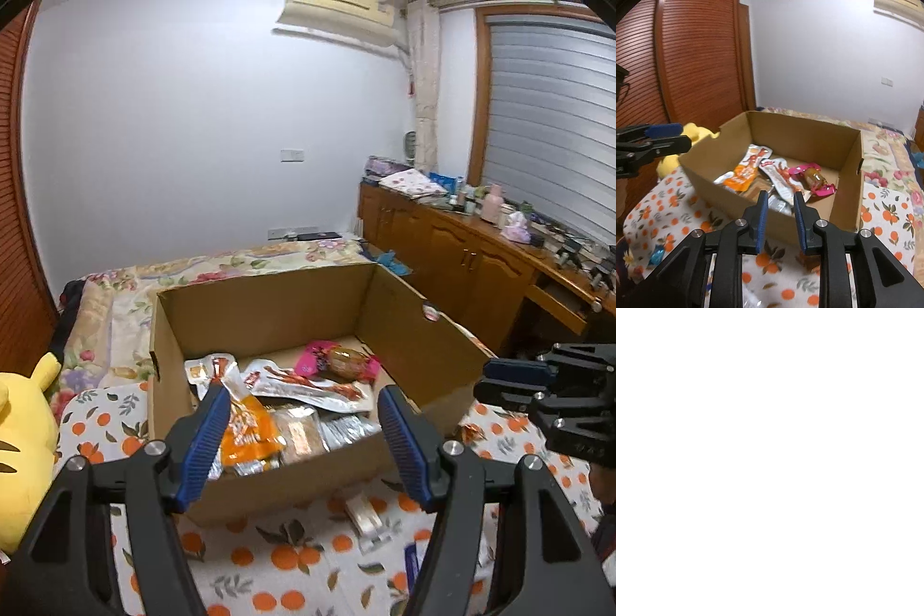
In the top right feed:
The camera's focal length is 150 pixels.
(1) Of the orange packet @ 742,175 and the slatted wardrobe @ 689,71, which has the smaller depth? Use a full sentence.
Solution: Of the two, the orange packet @ 742,175 and the slatted wardrobe @ 689,71, the one nearest the camera is the orange packet.
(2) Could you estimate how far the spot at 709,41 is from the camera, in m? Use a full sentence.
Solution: In this image, the depth of the spot at 709,41 is roughly 0.737 metres.
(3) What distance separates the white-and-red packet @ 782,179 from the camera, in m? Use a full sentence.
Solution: The white-and-red packet @ 782,179 sits 0.319 metres from the camera.
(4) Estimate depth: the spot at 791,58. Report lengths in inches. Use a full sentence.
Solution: The camera sees the spot at 791,58 at a depth of 67.3 inches.
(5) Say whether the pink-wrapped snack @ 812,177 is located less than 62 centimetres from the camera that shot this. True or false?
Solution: true
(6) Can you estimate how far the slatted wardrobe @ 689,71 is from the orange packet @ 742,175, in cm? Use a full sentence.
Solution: The orange packet @ 742,175 and the slatted wardrobe @ 689,71 sit about 82.4 centimetres from each other.
